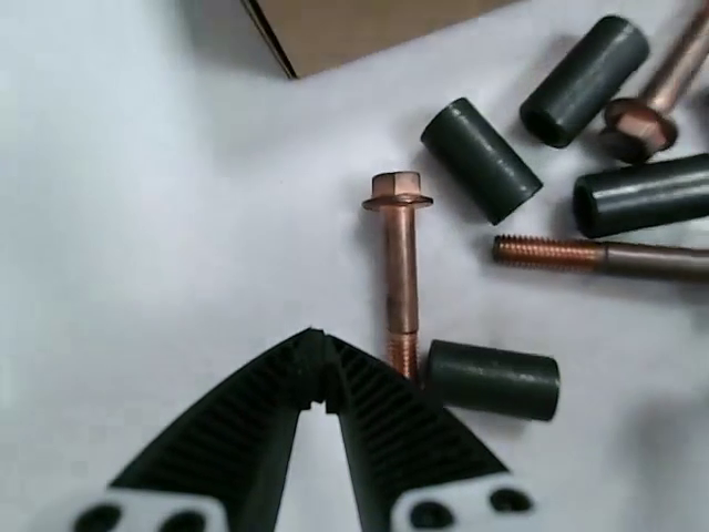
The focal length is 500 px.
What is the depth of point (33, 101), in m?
0.177
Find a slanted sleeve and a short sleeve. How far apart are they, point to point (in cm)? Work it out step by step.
Slanted sleeve: pixel (482, 157), depth ~ 14.3 cm
Short sleeve: pixel (492, 380), depth ~ 14.0 cm
Offset across the image ~ 6.3 cm
Depth offset = 14.3 - 14.0 = 0.3 cm
Total distance = sqrt(offset across the image**2 + depth offset**2) = sqrt(6.3**2 + 0.3**2) = 6.3 cm
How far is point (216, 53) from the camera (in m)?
0.170
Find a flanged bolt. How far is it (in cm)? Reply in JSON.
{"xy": [402, 267], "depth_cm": 15.0}
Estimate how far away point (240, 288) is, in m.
0.162
